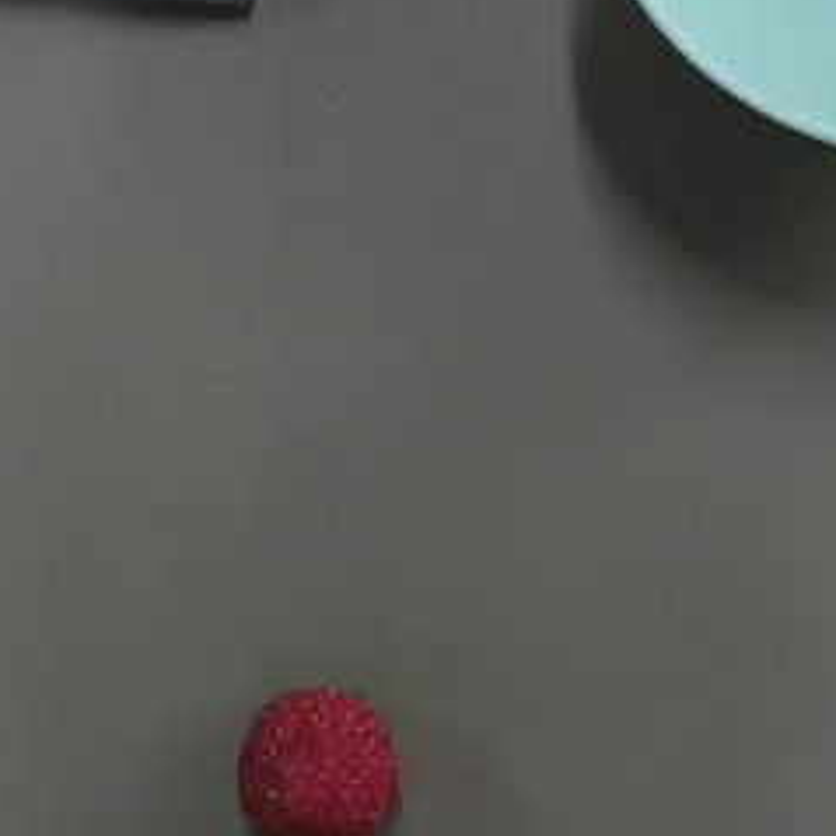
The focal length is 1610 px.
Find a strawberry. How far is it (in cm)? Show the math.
Pixel: (320, 767)
Opposite edges: (239, 769), (397, 769)
Apparent span = 397 - 239 = 158 px
Real span ~ 3.0 cm
Distance = focal length * real span / apparent span = 1610 * 3.0 / 158 = 30.6 cm
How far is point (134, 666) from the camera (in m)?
0.342
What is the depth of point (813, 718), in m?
0.324
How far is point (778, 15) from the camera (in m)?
0.329
